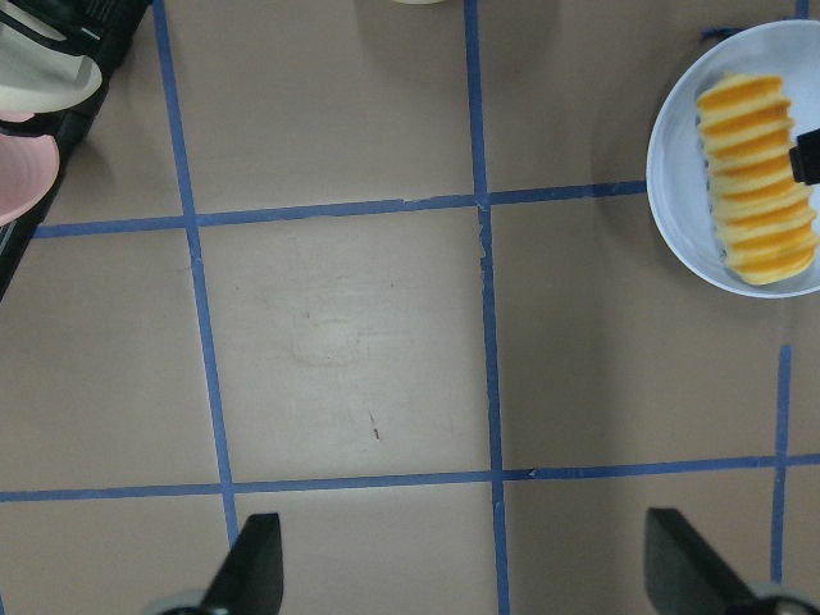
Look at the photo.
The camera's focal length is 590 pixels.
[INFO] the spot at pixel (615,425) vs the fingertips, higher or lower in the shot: higher
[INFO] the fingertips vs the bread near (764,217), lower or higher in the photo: lower
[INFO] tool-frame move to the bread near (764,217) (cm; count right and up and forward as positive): (23.8, 9.3, 28.0)
